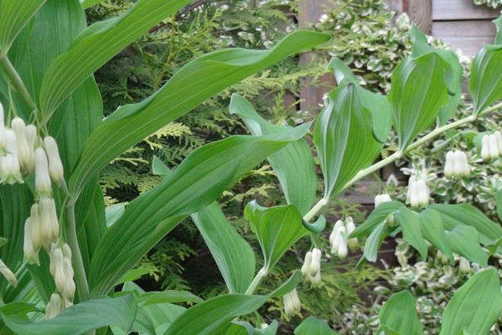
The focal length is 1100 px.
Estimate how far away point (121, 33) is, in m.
0.37
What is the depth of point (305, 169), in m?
0.53
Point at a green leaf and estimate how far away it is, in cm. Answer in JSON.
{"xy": [179, 100], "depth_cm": 38.2}
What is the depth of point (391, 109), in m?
0.55
